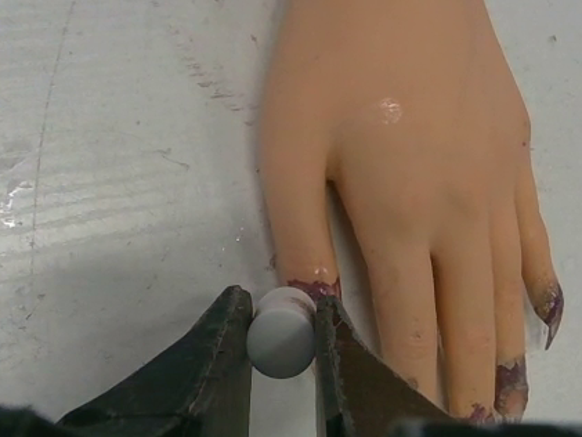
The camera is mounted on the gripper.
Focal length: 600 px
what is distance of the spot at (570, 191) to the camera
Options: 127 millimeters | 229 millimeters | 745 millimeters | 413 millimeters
229 millimeters

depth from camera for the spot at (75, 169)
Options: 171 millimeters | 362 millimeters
171 millimeters

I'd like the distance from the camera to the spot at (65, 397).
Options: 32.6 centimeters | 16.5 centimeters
16.5 centimeters

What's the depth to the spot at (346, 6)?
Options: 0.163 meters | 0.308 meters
0.163 meters

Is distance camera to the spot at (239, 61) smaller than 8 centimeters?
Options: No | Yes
No

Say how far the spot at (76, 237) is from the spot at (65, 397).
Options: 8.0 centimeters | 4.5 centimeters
4.5 centimeters

